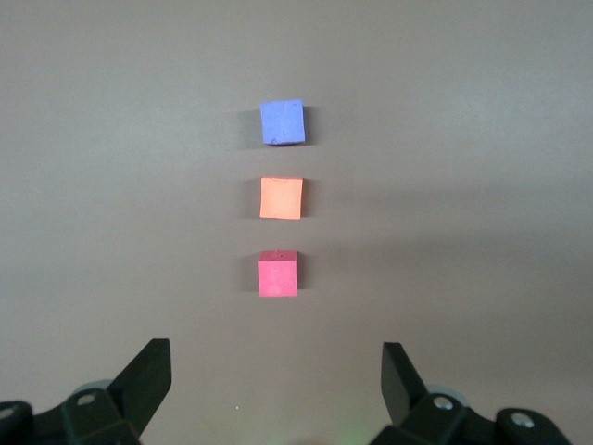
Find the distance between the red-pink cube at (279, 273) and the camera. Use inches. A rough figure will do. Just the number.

22

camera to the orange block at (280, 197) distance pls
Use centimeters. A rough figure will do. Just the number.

54

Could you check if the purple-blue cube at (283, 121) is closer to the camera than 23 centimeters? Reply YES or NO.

NO

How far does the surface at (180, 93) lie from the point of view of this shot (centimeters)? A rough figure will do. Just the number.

57

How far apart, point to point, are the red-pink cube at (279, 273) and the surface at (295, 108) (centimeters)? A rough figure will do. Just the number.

25

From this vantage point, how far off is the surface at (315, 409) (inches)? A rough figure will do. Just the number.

26

